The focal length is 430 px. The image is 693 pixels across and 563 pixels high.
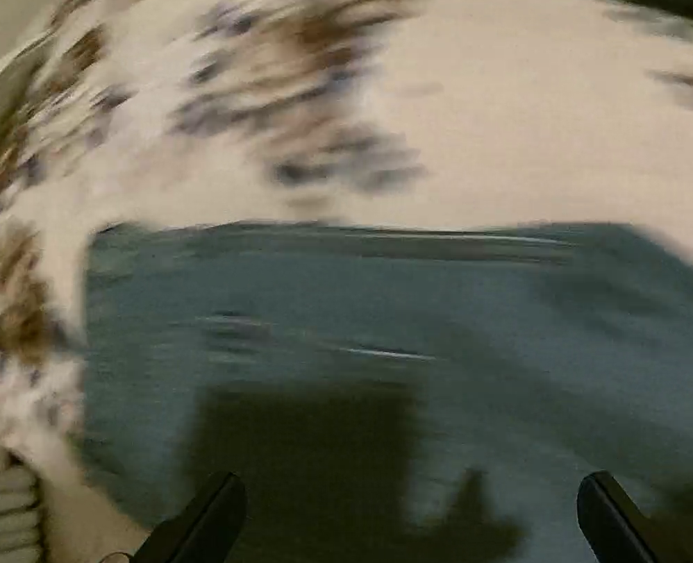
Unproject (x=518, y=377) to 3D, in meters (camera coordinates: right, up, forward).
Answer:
(0.074, -0.040, 0.169)

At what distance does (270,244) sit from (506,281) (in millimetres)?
123

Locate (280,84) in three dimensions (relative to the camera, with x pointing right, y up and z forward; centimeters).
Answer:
(-4.6, 13.1, 25.9)

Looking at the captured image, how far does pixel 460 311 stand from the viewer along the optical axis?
0.608 ft

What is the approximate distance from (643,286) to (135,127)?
0.37 metres

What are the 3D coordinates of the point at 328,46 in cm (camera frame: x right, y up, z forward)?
(-1.7, 16.0, 25.6)

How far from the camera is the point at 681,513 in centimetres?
12.5

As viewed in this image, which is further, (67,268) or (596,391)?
(67,268)

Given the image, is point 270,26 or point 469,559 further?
point 270,26

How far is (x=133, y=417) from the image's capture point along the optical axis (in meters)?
0.24

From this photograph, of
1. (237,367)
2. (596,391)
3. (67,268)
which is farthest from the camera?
(67,268)

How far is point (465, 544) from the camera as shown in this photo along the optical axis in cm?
15.9

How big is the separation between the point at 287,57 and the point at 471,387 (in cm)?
24.3

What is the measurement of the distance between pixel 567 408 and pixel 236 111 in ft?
0.86

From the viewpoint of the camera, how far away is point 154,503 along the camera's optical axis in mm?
226

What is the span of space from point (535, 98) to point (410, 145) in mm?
73

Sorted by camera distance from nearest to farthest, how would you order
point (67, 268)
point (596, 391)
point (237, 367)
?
point (596, 391)
point (237, 367)
point (67, 268)

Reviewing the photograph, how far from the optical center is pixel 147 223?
27.0 centimetres

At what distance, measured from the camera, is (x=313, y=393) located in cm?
20.1

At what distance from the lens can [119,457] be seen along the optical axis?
0.24 metres

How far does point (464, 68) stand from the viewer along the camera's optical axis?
0.22 m

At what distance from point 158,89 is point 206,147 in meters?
0.11

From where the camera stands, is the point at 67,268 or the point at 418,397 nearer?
the point at 418,397
